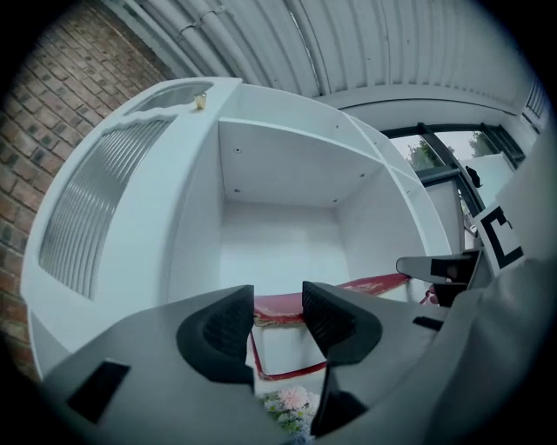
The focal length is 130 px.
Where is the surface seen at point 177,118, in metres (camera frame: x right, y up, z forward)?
(-0.149, 0.150, 0.136)

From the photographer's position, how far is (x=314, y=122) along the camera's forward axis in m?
0.469

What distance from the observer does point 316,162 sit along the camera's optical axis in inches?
11.11

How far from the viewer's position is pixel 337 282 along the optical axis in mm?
375

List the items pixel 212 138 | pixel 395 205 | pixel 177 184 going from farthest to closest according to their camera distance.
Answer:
pixel 395 205 → pixel 212 138 → pixel 177 184

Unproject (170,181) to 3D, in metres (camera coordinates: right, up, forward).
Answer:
(-0.096, 0.035, 0.095)

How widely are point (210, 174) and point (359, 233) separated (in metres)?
0.417

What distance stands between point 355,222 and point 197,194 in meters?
0.425

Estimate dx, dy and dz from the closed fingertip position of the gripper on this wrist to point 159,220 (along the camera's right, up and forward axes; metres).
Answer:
(-0.097, 0.053, -0.031)

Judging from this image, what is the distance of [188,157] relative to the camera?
0.111 metres

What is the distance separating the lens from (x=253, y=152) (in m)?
0.245

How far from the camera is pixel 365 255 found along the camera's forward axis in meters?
0.342

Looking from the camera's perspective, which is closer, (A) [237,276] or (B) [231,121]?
(B) [231,121]

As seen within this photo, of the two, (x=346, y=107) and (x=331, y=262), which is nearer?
(x=331, y=262)

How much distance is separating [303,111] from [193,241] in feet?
1.878

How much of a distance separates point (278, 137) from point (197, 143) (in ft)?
0.487

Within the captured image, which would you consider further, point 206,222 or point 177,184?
point 206,222

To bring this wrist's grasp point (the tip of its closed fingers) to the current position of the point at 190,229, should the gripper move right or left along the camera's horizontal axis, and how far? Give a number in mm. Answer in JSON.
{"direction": "left", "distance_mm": 105}

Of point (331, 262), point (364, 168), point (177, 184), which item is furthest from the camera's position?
point (331, 262)

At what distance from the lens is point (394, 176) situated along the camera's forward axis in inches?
10.50

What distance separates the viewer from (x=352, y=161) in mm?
278

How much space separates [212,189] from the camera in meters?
0.220

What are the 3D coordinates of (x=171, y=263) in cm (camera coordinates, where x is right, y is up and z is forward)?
(-8.5, -3.5, 8.5)

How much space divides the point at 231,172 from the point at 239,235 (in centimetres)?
17.4

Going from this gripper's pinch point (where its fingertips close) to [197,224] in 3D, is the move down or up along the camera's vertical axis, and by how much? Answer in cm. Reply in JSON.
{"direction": "up", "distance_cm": 4.7}

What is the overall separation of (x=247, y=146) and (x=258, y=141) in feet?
0.081

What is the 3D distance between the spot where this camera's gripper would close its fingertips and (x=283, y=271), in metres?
0.259
